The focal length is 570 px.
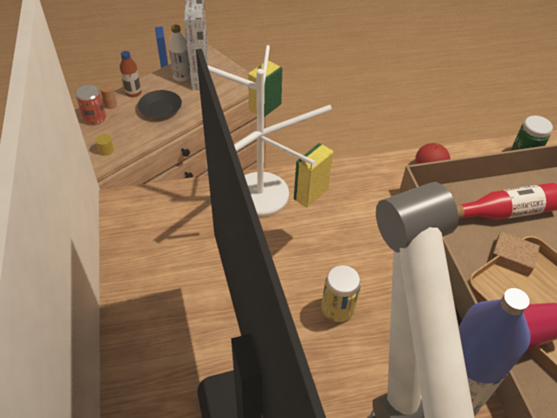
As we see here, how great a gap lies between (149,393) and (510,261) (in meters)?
0.71

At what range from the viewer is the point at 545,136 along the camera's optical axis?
1242 mm

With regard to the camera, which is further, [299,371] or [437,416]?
[437,416]

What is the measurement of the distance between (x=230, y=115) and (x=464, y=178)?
3.054 feet

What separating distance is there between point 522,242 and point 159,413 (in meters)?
0.76

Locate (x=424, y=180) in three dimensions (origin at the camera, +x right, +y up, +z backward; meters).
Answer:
(0.318, 0.063, -1.239)

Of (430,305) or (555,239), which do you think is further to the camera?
(555,239)

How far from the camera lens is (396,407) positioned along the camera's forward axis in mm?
805

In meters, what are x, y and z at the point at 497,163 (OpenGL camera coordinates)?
(0.482, 0.100, -1.250)

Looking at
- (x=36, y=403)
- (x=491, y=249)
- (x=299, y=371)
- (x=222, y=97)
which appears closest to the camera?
(x=299, y=371)

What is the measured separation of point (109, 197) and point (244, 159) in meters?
0.99

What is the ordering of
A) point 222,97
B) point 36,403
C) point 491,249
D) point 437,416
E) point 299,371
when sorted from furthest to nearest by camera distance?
point 222,97 > point 491,249 > point 36,403 > point 437,416 > point 299,371

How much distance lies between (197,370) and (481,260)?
0.59m

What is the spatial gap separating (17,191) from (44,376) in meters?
0.21

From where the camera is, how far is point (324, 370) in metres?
0.97

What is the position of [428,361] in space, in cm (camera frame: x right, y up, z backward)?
(14.9, -15.2, -56.4)

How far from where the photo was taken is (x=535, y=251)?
43.83 inches

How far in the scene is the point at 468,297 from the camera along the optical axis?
39.46 inches

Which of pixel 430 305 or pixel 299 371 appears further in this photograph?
pixel 430 305

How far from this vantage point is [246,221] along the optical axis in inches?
22.02

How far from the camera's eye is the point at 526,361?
0.99 m

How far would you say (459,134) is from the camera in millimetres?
2708

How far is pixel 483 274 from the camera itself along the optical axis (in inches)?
43.51
